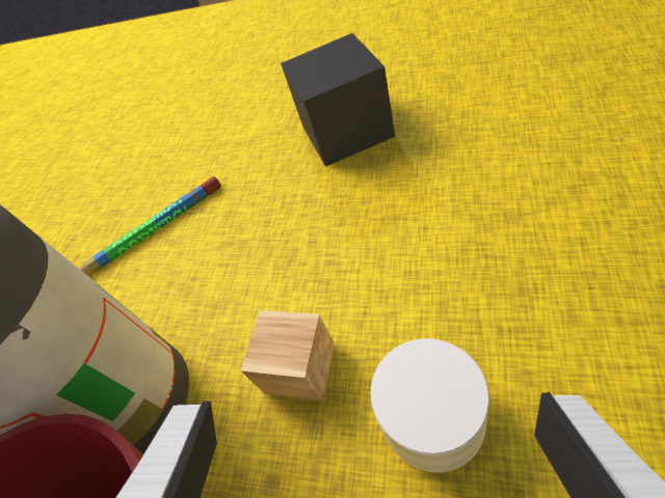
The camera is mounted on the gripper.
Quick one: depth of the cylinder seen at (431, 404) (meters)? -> 0.164 m
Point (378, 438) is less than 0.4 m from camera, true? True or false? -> true
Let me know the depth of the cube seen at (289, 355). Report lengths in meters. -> 0.193 m
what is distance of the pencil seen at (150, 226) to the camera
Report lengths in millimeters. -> 303 mm
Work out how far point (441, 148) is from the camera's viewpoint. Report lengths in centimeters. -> 29.3 cm
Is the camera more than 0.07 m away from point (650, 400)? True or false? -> true
